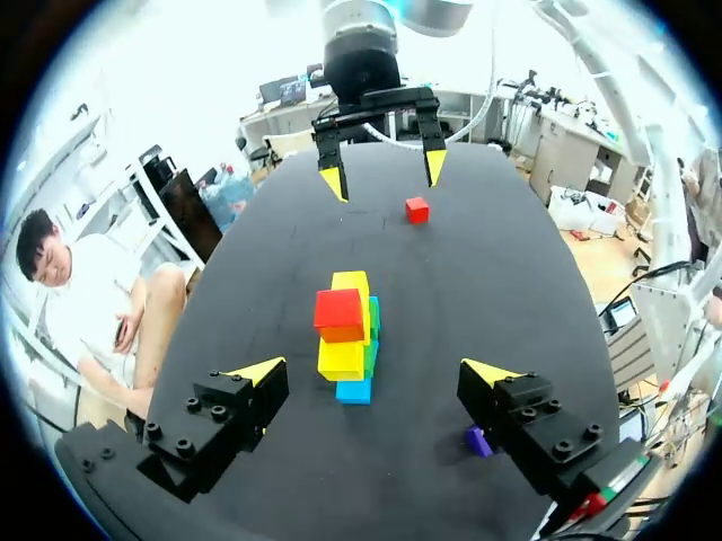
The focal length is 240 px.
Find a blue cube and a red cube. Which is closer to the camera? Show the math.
Blue cube: at (350, 391), depth ~ 20.4 cm
Red cube: at (340, 312), depth ~ 15.9 cm
Comparison: 15.9 < 20.4
Answer: red cube
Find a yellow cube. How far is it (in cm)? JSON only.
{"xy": [342, 357], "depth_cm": 16.6}
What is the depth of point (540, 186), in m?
1.57
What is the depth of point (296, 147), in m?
1.34
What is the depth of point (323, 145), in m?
0.22
